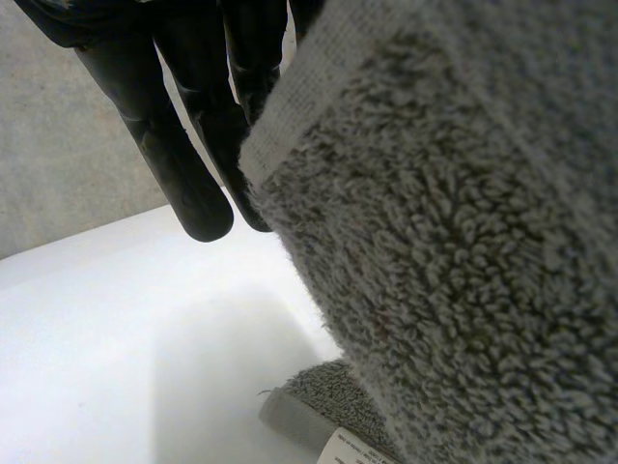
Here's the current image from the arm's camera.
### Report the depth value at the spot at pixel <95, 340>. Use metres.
0.317 metres

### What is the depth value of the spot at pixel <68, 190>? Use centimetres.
59.9 centimetres

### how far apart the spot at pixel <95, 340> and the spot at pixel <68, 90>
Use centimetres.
42.4 centimetres

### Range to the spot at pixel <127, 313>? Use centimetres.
34.6 centimetres

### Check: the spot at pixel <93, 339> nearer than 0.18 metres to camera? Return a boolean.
false

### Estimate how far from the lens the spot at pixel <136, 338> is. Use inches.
12.0 inches

